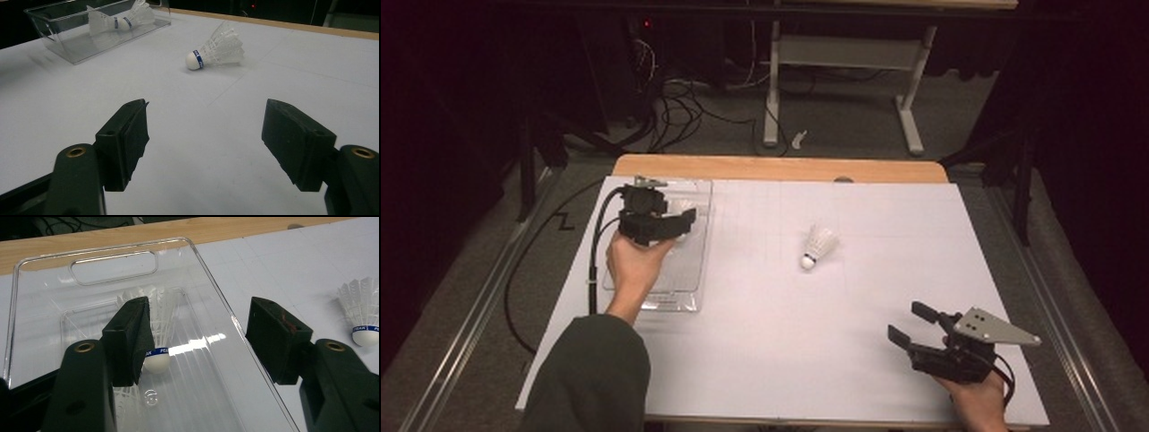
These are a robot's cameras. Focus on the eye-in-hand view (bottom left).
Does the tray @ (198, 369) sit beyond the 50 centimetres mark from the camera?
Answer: No
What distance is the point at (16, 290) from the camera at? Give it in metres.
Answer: 0.148 metres or so.
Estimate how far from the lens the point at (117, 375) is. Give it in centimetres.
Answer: 8.2 centimetres or so.
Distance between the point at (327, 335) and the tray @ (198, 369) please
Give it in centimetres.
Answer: Best guess: 17.7 centimetres.
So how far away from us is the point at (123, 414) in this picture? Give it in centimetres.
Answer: Somewhere near 17.9 centimetres.
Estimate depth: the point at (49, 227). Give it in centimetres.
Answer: Its depth is about 126.5 centimetres.
